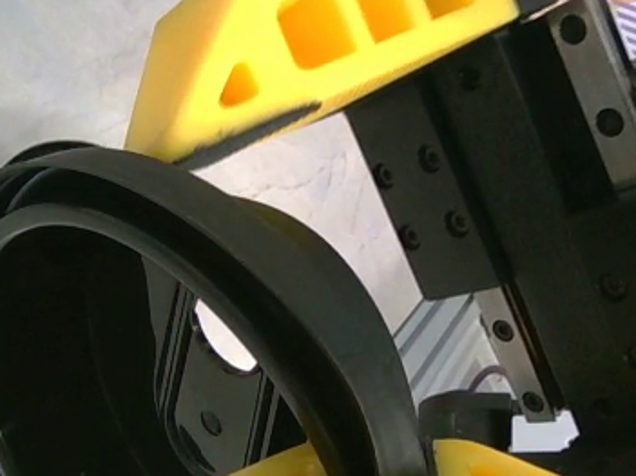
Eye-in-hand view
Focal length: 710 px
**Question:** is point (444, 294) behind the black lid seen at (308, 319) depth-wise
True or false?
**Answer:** True.

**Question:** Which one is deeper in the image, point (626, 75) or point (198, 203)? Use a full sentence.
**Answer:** Between point (198, 203) and point (626, 75), the greater distance from the camera belongs to point (626, 75).

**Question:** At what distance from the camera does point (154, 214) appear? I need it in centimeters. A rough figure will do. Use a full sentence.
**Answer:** The camera sees point (154, 214) at a depth of 8 cm.

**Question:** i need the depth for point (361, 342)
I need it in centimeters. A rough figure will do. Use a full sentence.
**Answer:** From where the picture was taken, point (361, 342) is about 8 cm away.

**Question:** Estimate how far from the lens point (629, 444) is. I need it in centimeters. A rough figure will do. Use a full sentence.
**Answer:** The picture puts point (629, 444) at a depth of 15 cm.

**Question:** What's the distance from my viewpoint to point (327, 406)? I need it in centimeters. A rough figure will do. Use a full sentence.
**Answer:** Relative to the camera, point (327, 406) sits at a depth of 8 cm.

